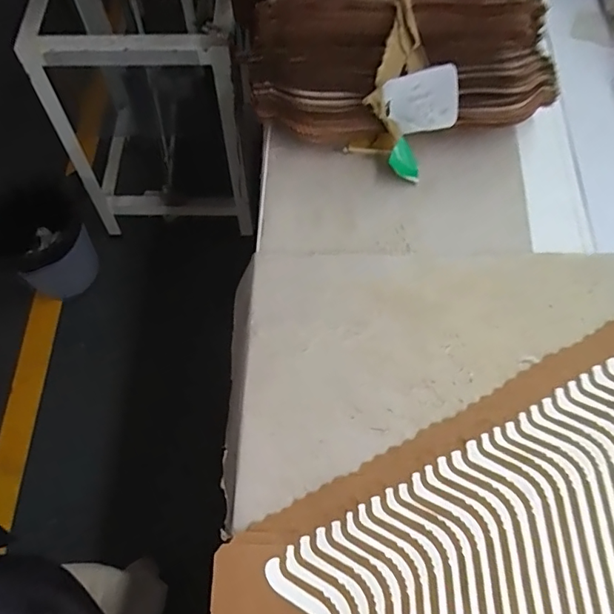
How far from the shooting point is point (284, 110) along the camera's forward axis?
2.345 feet

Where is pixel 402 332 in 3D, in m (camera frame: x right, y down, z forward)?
(0.119, 0.034, 0.650)

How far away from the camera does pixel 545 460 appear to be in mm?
580

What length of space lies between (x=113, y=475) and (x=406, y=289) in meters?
1.171

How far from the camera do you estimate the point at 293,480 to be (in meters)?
0.554

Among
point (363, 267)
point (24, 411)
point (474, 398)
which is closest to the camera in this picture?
point (474, 398)

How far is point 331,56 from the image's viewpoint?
744 mm

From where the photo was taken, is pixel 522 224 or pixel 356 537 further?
pixel 522 224

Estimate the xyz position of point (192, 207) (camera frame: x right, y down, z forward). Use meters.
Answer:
(-0.342, -0.291, 1.521)

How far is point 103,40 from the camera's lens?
103.8 cm

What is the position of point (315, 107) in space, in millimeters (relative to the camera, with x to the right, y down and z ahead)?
(10, -264, 709)

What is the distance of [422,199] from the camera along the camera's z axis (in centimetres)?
74.5

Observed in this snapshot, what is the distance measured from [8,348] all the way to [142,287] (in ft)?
1.467

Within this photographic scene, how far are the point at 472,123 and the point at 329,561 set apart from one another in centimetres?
61.2

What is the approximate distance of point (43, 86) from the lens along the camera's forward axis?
3.742 feet

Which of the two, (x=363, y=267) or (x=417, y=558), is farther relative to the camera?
(x=363, y=267)

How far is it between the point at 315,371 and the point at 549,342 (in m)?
0.295

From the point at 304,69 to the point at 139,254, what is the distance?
104.0cm

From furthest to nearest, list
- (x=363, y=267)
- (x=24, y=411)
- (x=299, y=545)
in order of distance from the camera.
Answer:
(x=24, y=411), (x=363, y=267), (x=299, y=545)

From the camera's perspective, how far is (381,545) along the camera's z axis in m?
0.524

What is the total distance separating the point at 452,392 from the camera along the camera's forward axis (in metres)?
0.615

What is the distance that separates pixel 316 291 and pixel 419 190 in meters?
0.224
